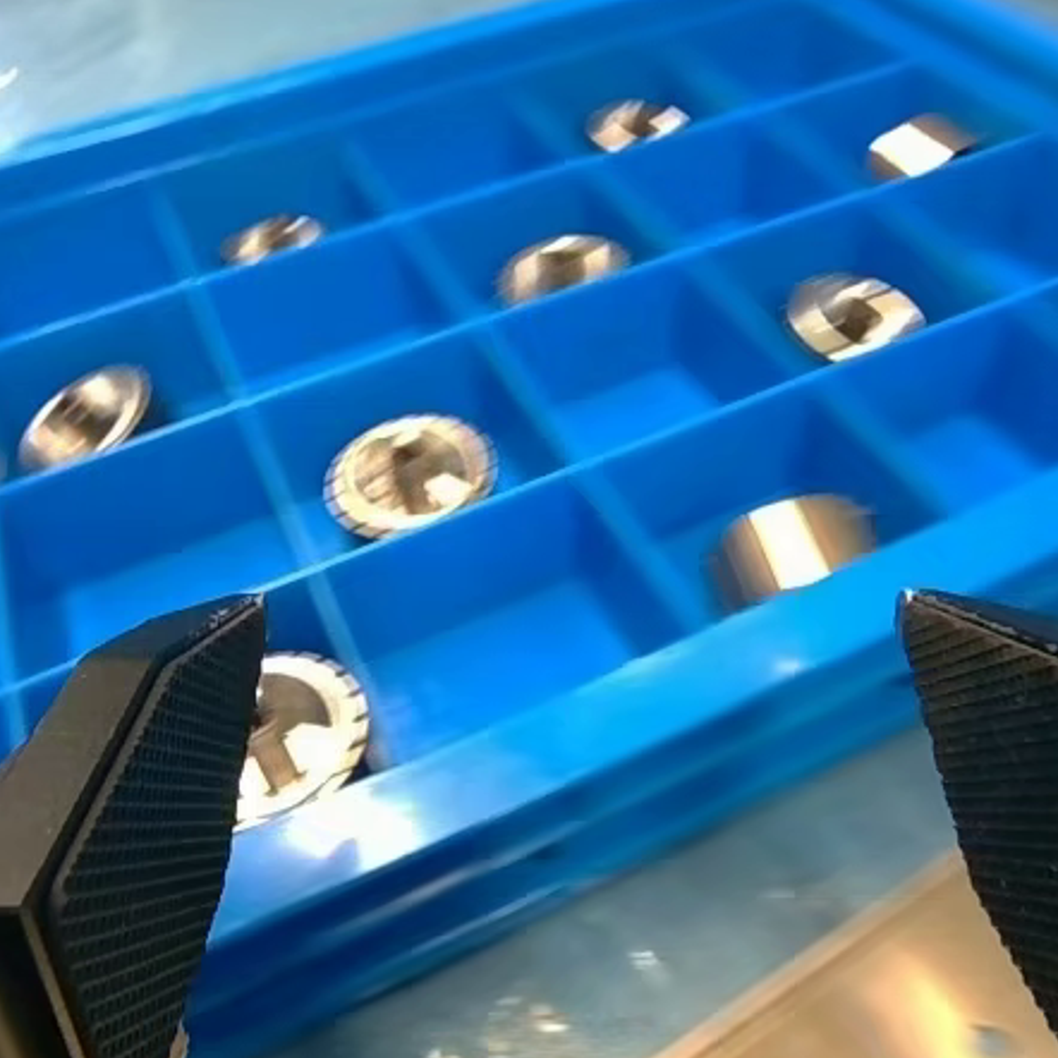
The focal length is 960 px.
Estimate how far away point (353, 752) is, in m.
0.148
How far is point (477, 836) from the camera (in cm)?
11.9
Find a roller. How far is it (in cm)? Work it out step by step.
Position in the image: (412, 475)
Endpoints: (331, 506), (485, 438)
Size in the image = √((485 - 331)² + (506 - 438)²) = 168 px
Physical size ≈ 3.5 cm
Depth = focal length × physical size / size in the image = 960 × 3.5 / 168 = 20.0 cm
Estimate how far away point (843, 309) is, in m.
0.216
